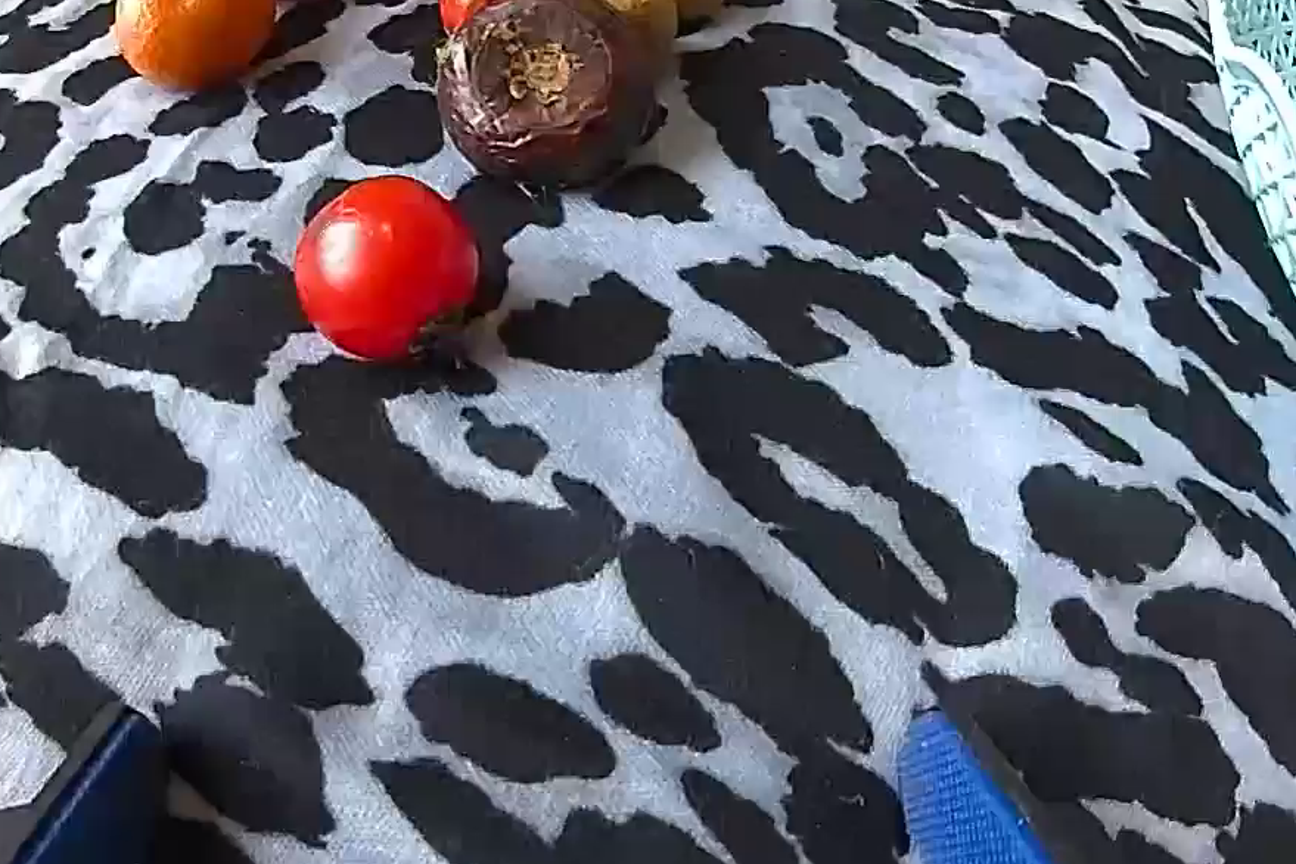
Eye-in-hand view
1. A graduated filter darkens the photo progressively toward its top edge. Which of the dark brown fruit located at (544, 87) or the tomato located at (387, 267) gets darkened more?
the dark brown fruit
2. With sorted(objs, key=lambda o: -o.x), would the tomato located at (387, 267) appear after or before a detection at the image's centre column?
after
